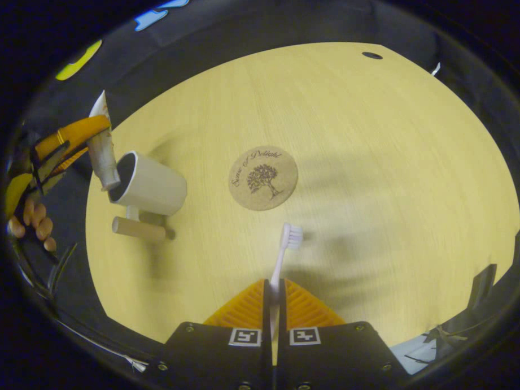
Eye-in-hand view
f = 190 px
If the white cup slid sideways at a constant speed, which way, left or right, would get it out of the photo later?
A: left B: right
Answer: B: right
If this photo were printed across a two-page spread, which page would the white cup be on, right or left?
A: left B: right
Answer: A: left
